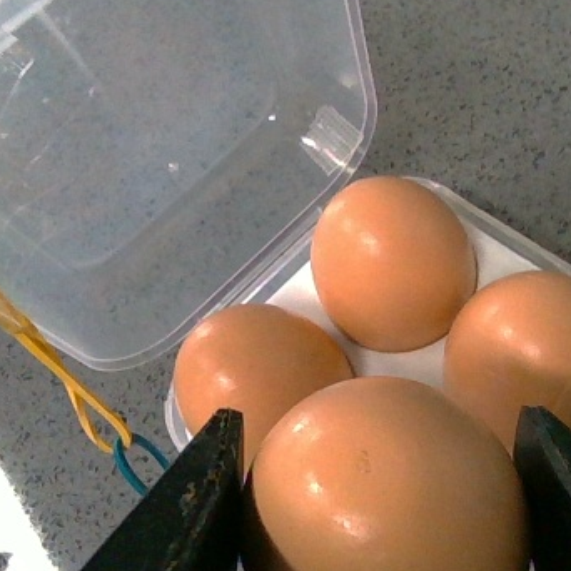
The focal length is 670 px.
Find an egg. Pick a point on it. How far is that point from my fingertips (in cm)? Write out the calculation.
Where the fingertips would meet: at (364, 429), depth ≈ 10.0 cm
Egg: at (386, 556), depth ≈ 7.8 cm
Ahead = object depth - fingertip depth = 7.8 - 10.0 = -2.2 cm
Right of the fingertips ≈ 0.1 cm
Down from the fingertips ≈ 1.0 cm
Straight-line distance = sqrt(ahead^2 + right^2 + down^2) = sqrt((-2.2)^2 + 0.1^2 + 1.0^2) = 2.4 cm
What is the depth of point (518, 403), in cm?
13.3
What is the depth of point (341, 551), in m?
0.08
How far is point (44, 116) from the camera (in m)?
0.14
